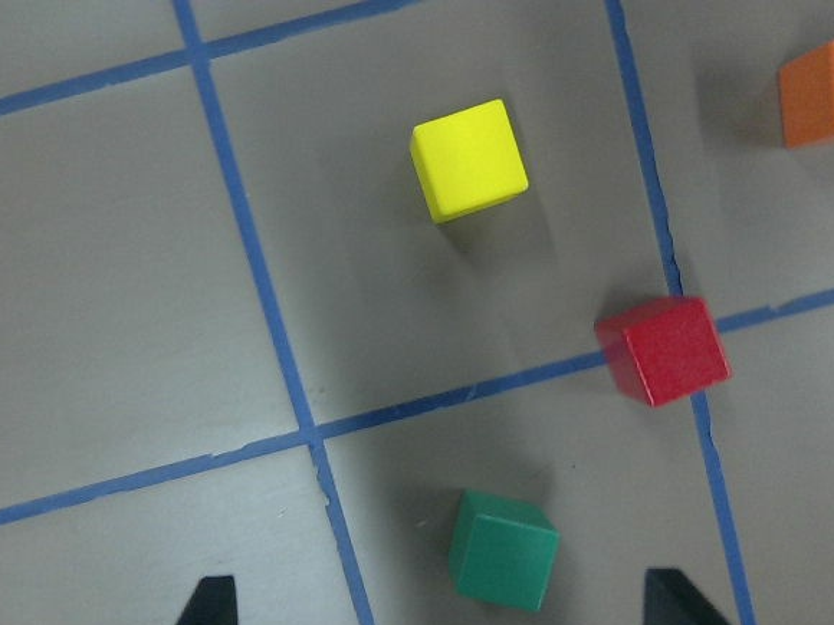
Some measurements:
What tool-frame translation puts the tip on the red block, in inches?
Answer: right by 5.4, then up by 1.4, then forward by 8.2
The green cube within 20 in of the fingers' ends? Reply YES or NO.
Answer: YES
